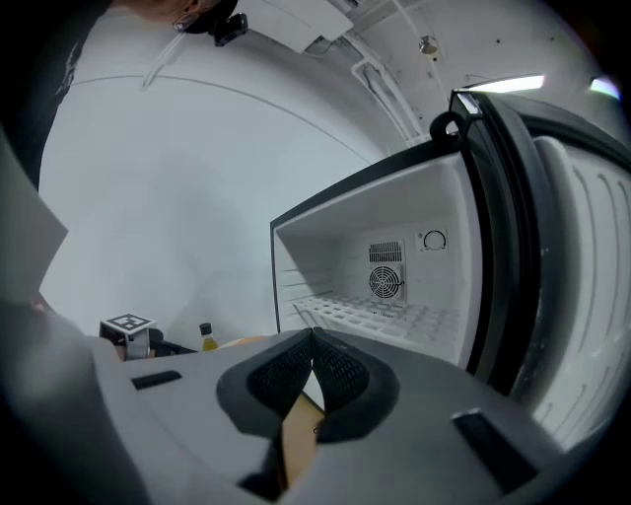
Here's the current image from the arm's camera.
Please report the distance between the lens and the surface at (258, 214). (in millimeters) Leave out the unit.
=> 617
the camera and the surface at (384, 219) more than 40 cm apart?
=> No
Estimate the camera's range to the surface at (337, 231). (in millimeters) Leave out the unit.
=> 370
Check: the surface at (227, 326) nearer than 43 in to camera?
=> Yes
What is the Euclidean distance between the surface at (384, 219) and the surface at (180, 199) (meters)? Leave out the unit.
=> 0.649
